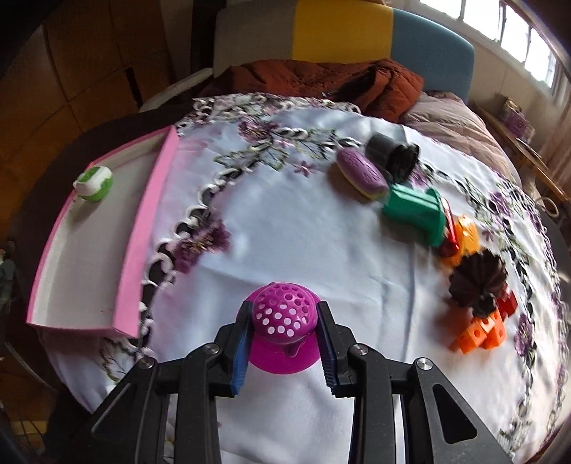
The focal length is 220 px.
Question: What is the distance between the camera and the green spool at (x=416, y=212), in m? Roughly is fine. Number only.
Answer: 0.19

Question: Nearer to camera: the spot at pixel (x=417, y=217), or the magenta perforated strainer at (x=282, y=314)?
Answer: magenta perforated strainer at (x=282, y=314)

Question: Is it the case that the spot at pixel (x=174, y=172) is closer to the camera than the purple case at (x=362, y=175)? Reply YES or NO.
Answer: NO

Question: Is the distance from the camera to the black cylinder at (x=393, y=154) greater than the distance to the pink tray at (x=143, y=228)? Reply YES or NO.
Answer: YES

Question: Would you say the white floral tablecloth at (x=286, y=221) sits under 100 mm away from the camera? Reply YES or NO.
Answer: NO

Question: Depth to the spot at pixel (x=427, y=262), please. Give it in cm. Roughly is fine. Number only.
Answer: 18

